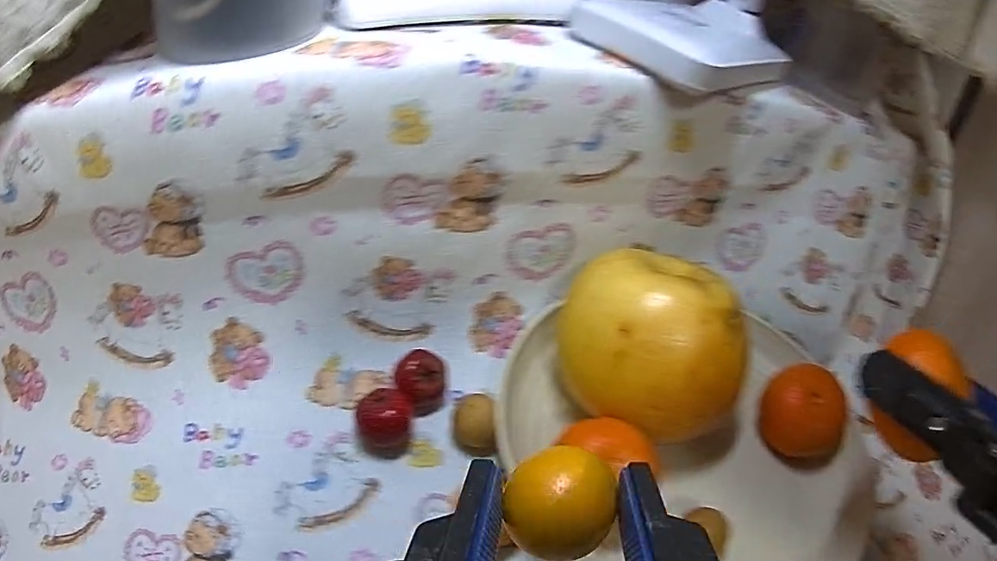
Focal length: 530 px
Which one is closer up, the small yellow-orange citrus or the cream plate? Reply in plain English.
Between the small yellow-orange citrus and the cream plate, the one closer to the camera is the small yellow-orange citrus.
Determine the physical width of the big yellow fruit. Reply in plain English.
Measured across, the big yellow fruit comes to 8.5 cm.
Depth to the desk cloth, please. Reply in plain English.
From the viewpoint of this photo, the desk cloth is 18.9 cm away.
